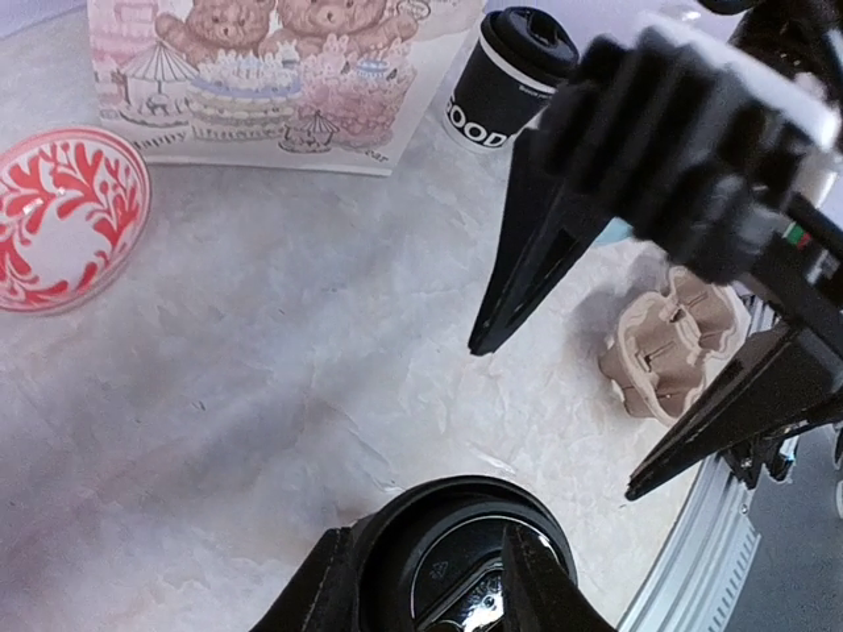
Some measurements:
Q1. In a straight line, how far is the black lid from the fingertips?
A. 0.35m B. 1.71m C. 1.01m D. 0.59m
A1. A. 0.35m

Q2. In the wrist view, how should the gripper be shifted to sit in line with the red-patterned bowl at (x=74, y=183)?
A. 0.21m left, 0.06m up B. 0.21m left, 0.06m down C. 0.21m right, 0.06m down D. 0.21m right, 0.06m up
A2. A. 0.21m left, 0.06m up

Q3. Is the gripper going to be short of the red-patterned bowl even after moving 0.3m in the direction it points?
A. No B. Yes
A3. A. No

